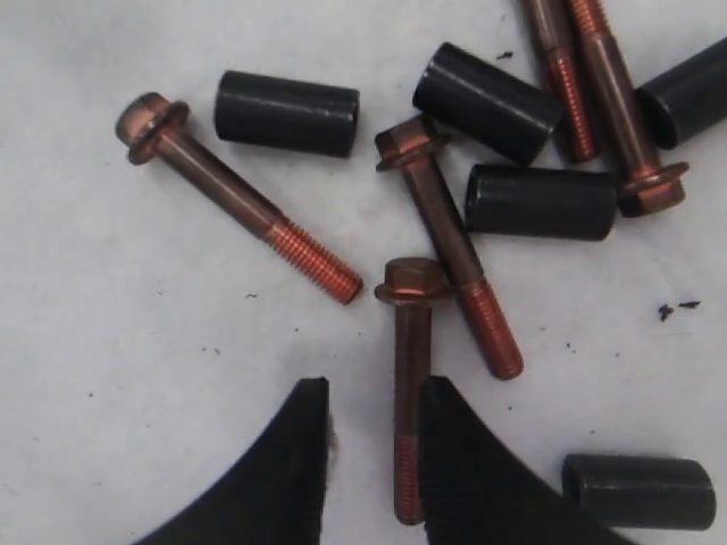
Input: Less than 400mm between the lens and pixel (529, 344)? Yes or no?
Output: yes
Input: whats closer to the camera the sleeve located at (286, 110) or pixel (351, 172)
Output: The sleeve located at (286, 110), by the look of it.
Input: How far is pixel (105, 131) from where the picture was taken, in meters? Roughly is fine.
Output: It's about 0.16m away.
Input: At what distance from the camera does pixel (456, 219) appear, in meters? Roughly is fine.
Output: It's roughly 0.15m from the lens.
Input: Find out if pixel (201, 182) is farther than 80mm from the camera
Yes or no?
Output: yes
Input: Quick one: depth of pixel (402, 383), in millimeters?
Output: Pixel (402, 383) sits about 152mm away.
